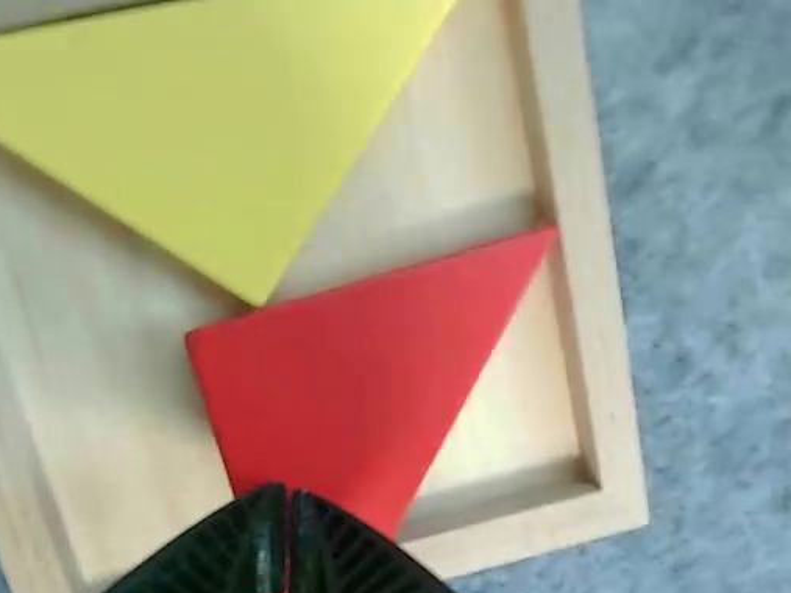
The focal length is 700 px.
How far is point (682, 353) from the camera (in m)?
0.141
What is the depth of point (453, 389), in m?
0.128
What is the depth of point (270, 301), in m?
0.130
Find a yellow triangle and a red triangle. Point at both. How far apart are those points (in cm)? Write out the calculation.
Yellow triangle: pixel (211, 120), depth ≈ 11.5 cm
Red triangle: pixel (336, 389), depth ≈ 12.6 cm
Offset in the image plane ≈ 4.9 cm
Depth offset = 12.6 - 11.5 = 1.1 cm
Distance = sqrt(offset in the image plane^2 + depth offset^2) = sqrt(4.9^2 + 1.1^2) = 5.0 cm
